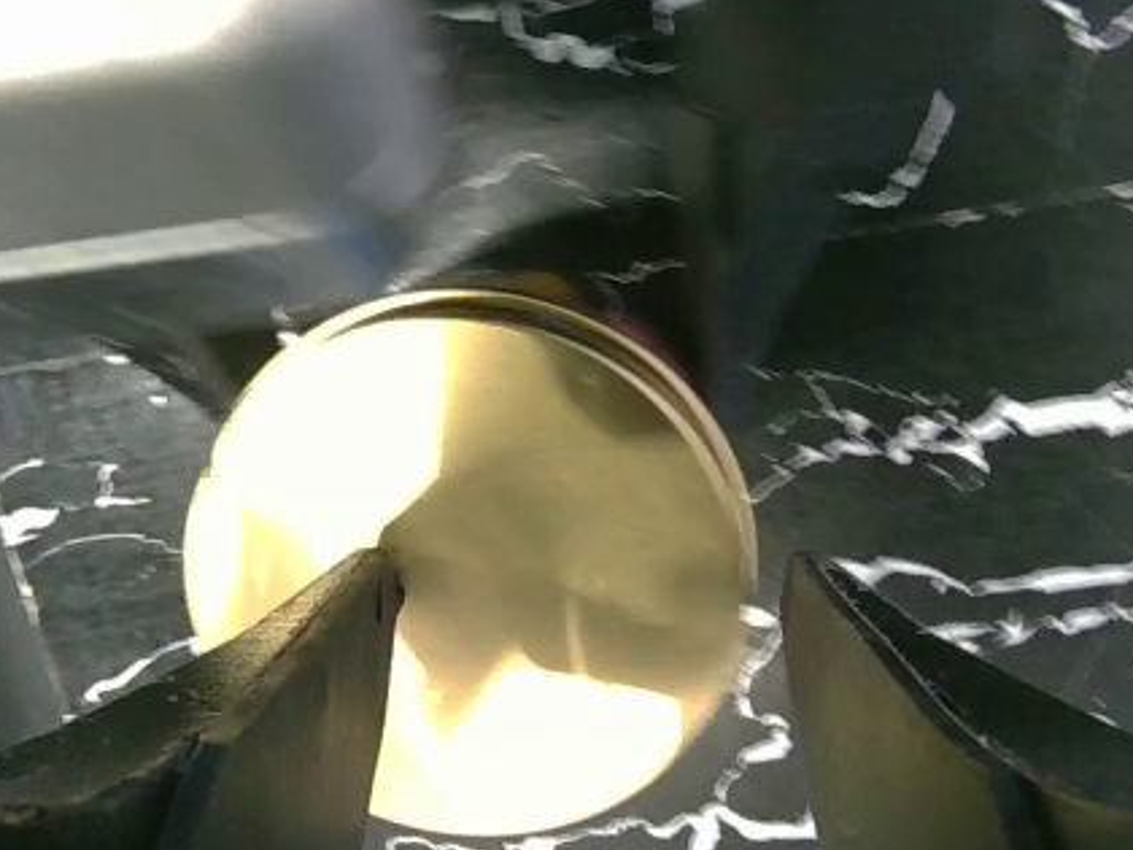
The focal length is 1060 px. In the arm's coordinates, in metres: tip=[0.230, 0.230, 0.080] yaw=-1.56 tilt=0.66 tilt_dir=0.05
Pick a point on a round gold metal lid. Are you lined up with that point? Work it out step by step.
Round gold metal lid: pixel (548, 484)
Where the gripper would land if lowered vertically: (586, 570)
Gap right in the picture ≈ -0.005 m
Gap up in the picture ≈ 0.013 m
Picture right, in the arm's axes = (cos(yaw), sin(yaw)) = (cos(-1.56), sin(-1.56)) = (0.011, -1.000)
Picture up, in the arm's axes = (-sin(yaw), cos(yaw)) = (1.000, 0.011)
Move = gap right * picture right + gap up * picture up = -0.005 * (0.011, -1.000) + 0.013 * (1.000, 0.011) = (0.013, 0.005) m
Goal = tip + move = (0.230, 0.230) + (0.013, 0.005) = (0.243, 0.235) m
Length of the move = sqrt(0.013^2 + 0.005^2) = 0.014 m
Lined up (within 0.02 m)? 0.014 < 0.02, so yes
